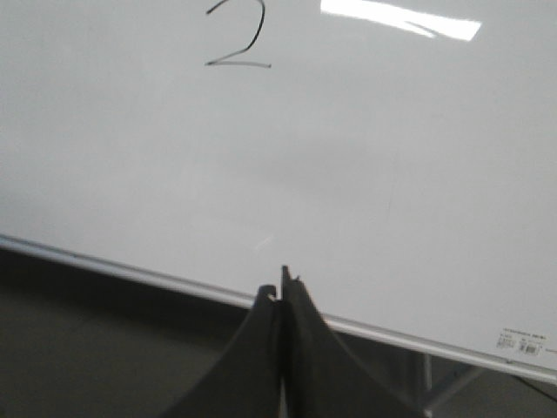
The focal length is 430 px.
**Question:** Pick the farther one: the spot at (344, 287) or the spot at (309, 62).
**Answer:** I think the spot at (344, 287).

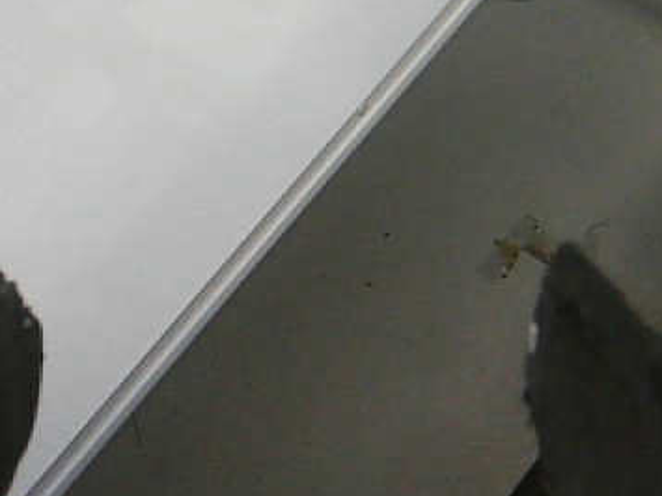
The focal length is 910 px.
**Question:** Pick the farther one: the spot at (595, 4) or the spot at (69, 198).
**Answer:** I think the spot at (595, 4).

